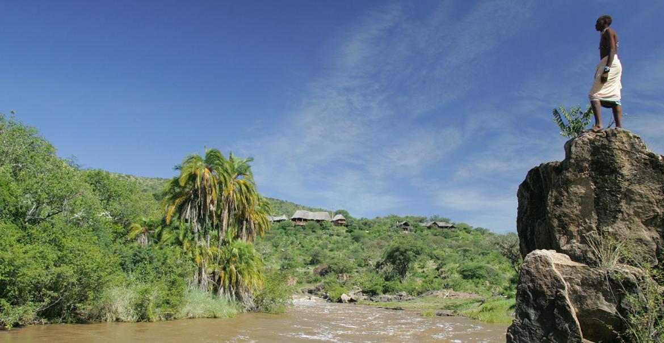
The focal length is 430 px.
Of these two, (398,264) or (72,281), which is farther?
(398,264)

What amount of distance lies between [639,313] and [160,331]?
13661 mm

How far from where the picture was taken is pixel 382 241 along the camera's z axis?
79.6 meters

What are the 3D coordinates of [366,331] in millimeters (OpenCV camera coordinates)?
(1430, 6688, 17891)

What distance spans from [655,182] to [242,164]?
2347 cm

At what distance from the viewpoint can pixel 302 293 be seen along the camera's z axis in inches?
1897

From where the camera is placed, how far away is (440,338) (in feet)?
51.2

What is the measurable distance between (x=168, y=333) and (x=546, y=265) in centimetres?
1231

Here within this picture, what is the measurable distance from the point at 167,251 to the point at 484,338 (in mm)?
14405

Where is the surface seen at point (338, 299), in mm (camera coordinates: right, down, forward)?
(658, 12874, 43312)

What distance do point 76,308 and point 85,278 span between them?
210 cm

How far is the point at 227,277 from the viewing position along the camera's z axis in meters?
23.4

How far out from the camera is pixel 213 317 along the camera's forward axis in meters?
21.2

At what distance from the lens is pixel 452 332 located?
17.7 metres

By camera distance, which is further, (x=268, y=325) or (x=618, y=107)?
(x=268, y=325)

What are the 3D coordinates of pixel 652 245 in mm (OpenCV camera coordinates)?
(5092, 1173, 6828)

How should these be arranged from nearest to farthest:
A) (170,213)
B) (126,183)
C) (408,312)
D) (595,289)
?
1. (595,289)
2. (170,213)
3. (408,312)
4. (126,183)

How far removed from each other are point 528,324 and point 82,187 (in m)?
21.0

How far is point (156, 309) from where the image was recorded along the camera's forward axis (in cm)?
1811

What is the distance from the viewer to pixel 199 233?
24188mm

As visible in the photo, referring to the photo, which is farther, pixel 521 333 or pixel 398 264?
pixel 398 264

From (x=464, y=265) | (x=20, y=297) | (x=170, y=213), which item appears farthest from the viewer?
(x=464, y=265)

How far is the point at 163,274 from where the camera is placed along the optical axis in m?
19.5
